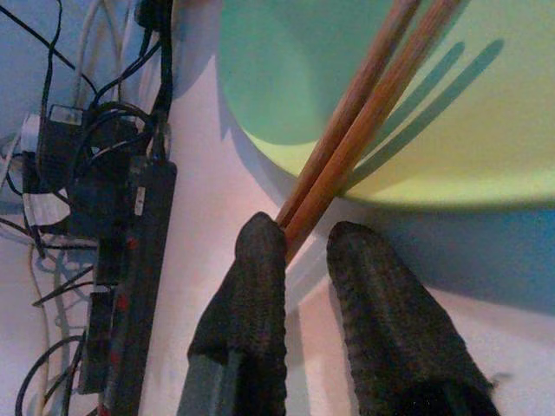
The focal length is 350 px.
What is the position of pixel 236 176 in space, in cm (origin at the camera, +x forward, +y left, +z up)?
(18.8, 2.4, 1.7)

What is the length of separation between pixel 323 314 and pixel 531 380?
0.191ft

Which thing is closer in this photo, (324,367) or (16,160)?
(324,367)

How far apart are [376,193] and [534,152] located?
33 mm

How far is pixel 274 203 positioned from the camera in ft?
0.508

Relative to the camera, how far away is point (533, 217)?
7.0cm

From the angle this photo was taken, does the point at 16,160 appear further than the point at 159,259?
Yes

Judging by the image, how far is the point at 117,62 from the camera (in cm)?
43.7

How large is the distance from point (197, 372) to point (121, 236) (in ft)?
0.861

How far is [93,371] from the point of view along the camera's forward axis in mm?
315

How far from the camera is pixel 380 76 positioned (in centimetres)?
9.1

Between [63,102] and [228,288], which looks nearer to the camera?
[228,288]

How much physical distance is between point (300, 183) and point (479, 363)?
62 mm

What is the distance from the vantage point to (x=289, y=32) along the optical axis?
0.148m

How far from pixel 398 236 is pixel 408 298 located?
2.8cm

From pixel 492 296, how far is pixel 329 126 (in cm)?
5.7

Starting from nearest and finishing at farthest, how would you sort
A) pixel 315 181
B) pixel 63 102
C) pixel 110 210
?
pixel 315 181, pixel 110 210, pixel 63 102

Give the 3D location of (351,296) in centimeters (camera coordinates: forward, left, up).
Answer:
(7.8, -1.6, -2.0)

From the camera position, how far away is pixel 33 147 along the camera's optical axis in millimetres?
412

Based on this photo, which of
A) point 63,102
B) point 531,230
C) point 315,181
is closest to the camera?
point 531,230

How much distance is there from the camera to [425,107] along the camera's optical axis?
0.086 metres

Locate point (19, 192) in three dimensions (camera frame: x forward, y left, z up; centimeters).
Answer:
(45.9, 34.6, 2.0)

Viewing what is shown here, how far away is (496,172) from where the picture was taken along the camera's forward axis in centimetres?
6.6
